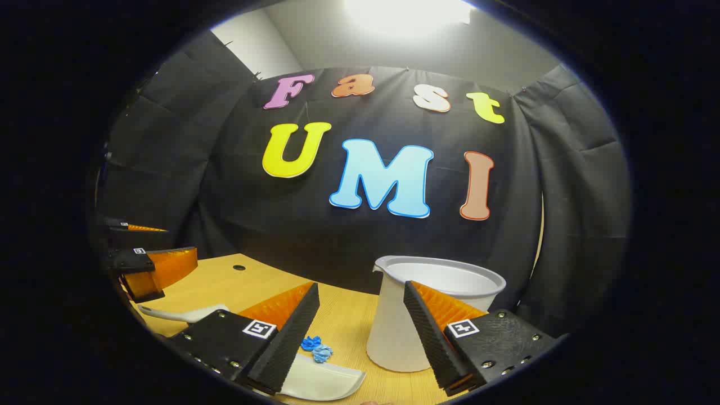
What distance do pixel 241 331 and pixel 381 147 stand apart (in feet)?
1.829

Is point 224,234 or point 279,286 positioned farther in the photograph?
point 224,234

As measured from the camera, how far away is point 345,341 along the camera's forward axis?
30.1cm

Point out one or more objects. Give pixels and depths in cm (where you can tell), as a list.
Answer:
- garbage bin [394, 326]
- tabletop [343, 315]: 41.0 cm
- dustpan [320, 382]

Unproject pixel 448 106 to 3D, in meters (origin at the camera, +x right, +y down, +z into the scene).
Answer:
(0.309, -0.430, 0.449)

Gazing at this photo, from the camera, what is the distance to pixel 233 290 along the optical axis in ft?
1.206

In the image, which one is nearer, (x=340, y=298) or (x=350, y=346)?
(x=350, y=346)

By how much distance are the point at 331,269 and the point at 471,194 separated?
49.9 cm

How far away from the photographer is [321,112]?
54.5cm

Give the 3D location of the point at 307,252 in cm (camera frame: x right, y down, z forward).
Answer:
(-15.5, 12.0, 58.2)

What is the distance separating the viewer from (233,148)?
64.5 cm

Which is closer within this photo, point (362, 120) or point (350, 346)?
point (350, 346)

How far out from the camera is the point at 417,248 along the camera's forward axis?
0.503m

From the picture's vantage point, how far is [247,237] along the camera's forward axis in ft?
2.105

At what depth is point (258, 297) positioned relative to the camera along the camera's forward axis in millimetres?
387

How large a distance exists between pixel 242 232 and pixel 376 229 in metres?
0.528

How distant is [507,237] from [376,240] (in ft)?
1.411

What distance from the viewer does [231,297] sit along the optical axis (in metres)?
0.336
